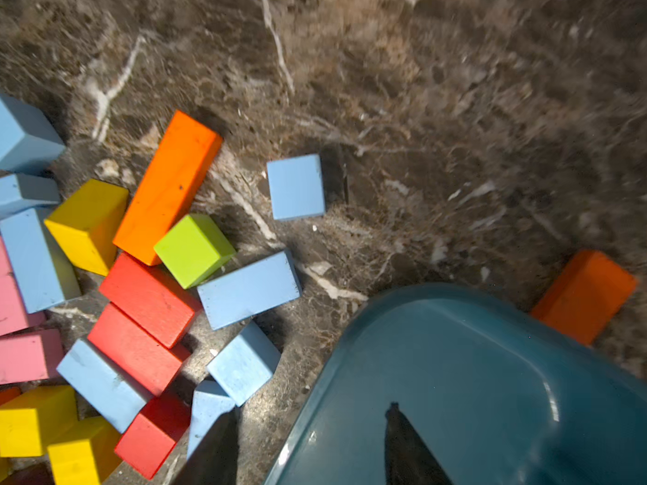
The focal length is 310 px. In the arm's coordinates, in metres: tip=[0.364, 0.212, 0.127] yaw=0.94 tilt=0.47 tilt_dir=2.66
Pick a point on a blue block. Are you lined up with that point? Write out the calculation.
Blue block: pixel (258, 286)
Spot straight below the gripper: (319, 331)
Offset right in the picture: about -0.037 m
Offset up in the picture: about 0.029 m
Picture right, in the arm's axes = (cos(yaw), sin(yaw)) = (cos(0.94), sin(0.94)) = (0.590, 0.808)
Picture up, in the arm's axes = (-sin(yaw), cos(yaw)) = (-0.808, 0.590)
Move = offset right * picture right + offset up * picture up = -0.037 * (0.590, 0.808) + 0.029 * (-0.808, 0.590) = (-0.045, -0.013) m
Target = tip + move = (0.364, 0.212) + (-0.045, -0.013) = (0.319, 0.199) m
Length of the move = sqrt((-0.045)^2 + (-0.013)^2) = 0.047 m
Lined up (within 0.02 m)? 0.047 >= 0.02, so no
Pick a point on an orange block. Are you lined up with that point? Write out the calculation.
Orange block: pixel (190, 144)
Spot straight below the gripper: (319, 331)
Offset right in the picture: about -0.079 m
Offset up in the picture: about 0.110 m
Picture right, in the arm's axes = (cos(yaw), sin(yaw)) = (cos(0.94), sin(0.94)) = (0.590, 0.808)
Picture up, in the arm's axes = (-sin(yaw), cos(yaw)) = (-0.808, 0.590)
Move = offset right * picture right + offset up * picture up = -0.079 * (0.590, 0.808) + 0.110 * (-0.808, 0.590) = (-0.135, 0.001) m
Target = tip + move = (0.364, 0.212) + (-0.135, 0.001) = (0.229, 0.213) m
Length of the move = sqrt((-0.135)^2 + 0.001^2) = 0.135 m
Lined up (within 0.02 m)? 0.135 >= 0.02, so no
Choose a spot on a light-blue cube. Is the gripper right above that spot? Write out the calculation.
Light-blue cube: pixel (15, 136)
Spot straight below the gripper: (319, 331)
Offset right in the picture: about -0.180 m
Offset up in the picture: about 0.112 m
Picture right, in the arm's axes = (cos(yaw), sin(yaw)) = (cos(0.94), sin(0.94)) = (0.590, 0.808)
Picture up, in the arm's axes = (-sin(yaw), cos(yaw)) = (-0.808, 0.590)
Move = offset right * picture right + offset up * picture up = -0.180 * (0.590, 0.808) + 0.112 * (-0.808, 0.590) = (-0.197, -0.079) m
Target = tip + move = (0.364, 0.212) + (-0.197, -0.079) = (0.167, 0.133) m
Length of the move = sqrt((-0.197)^2 + (-0.079)^2) = 0.212 m
Lined up (within 0.02 m)? 0.212 >= 0.02, so no
